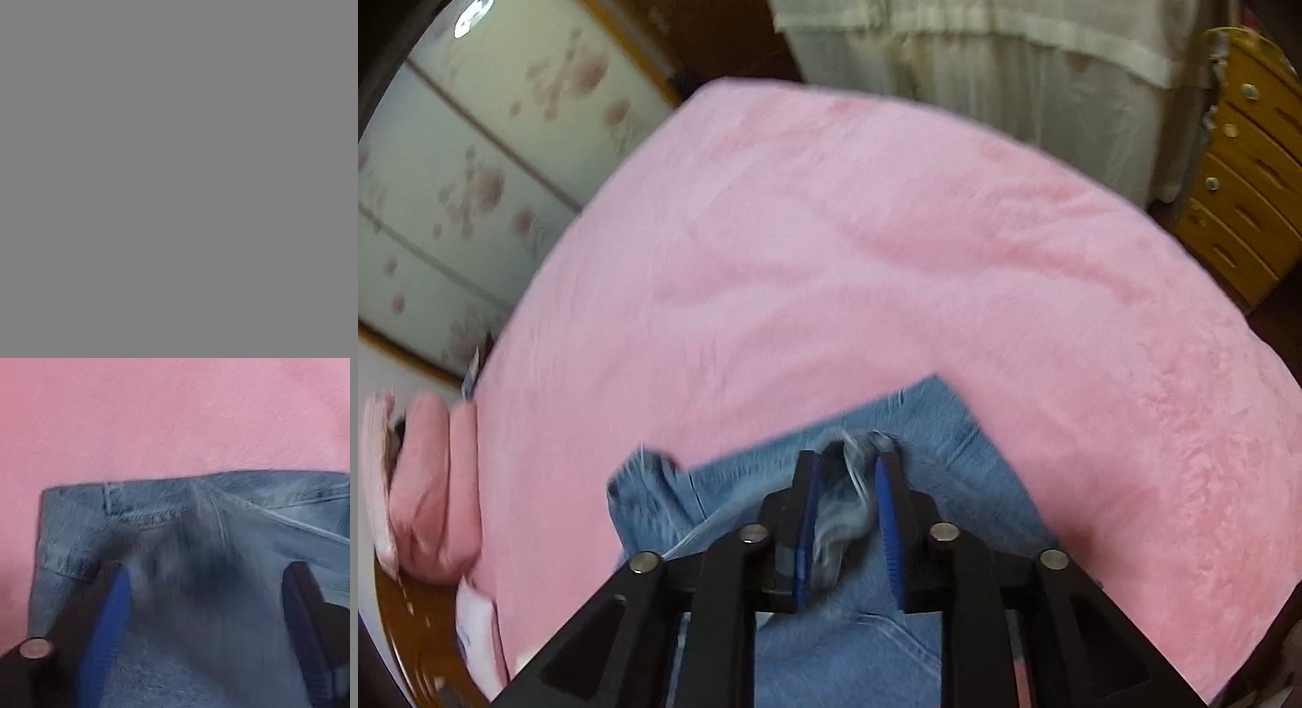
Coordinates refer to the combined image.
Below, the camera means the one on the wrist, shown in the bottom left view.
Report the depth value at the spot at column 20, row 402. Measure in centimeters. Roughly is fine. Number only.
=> 26
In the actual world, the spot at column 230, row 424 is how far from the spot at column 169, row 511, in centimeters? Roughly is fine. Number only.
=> 9
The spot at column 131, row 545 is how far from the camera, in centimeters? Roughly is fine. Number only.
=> 27
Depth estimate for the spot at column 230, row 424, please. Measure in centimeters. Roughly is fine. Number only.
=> 32
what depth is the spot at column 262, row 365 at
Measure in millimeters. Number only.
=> 334
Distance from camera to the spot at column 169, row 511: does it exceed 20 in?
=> No.
